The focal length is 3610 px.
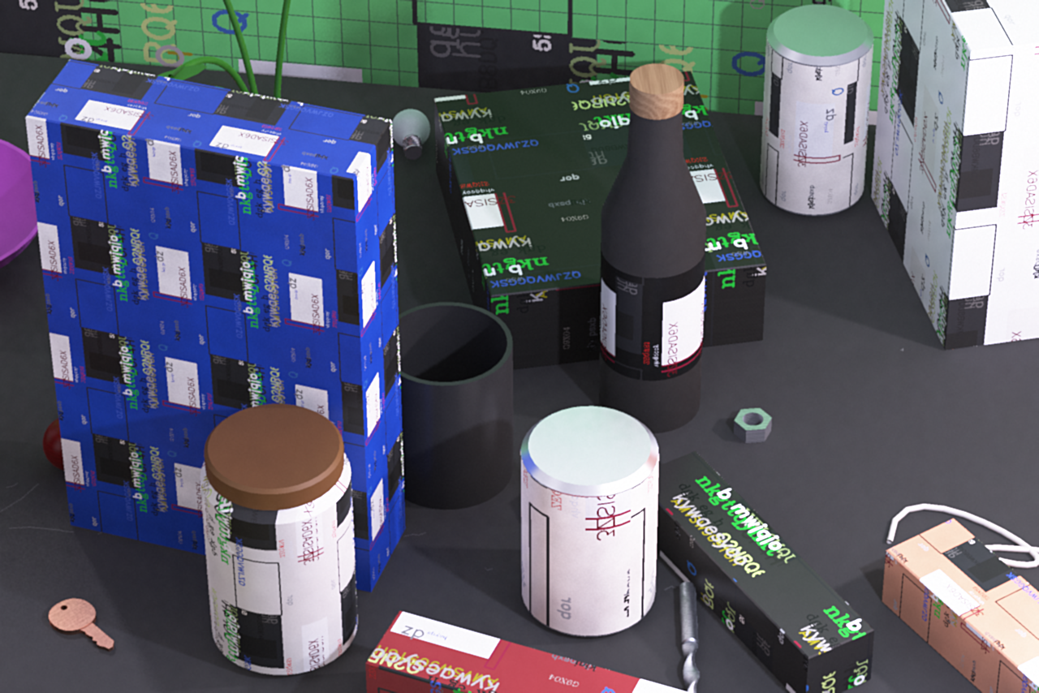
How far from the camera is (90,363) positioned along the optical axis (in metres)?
1.974

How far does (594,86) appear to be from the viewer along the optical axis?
7.532ft

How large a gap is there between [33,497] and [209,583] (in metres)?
0.175

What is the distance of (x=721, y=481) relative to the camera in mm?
2027

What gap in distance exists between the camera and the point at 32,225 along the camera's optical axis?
224.6 cm

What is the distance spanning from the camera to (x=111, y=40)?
242.7cm

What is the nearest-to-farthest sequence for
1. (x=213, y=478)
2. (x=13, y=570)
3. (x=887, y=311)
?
(x=213, y=478), (x=13, y=570), (x=887, y=311)

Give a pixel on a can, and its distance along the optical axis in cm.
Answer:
(816, 109), 222.8 cm

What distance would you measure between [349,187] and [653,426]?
0.346 metres

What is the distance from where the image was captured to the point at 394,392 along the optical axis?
1978 mm

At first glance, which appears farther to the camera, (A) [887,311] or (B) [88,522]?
(A) [887,311]

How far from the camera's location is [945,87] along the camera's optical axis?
6.898ft

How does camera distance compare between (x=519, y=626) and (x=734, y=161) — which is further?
(x=734, y=161)

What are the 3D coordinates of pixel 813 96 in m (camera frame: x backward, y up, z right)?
(-2.222, 0.153, 0.181)

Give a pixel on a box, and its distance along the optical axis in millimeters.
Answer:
[550,200], 2200 millimeters

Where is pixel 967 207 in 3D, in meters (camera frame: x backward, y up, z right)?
(-2.112, 0.081, 0.262)

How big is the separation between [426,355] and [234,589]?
0.745 feet

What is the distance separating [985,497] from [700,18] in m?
0.432

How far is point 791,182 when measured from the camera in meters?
2.267
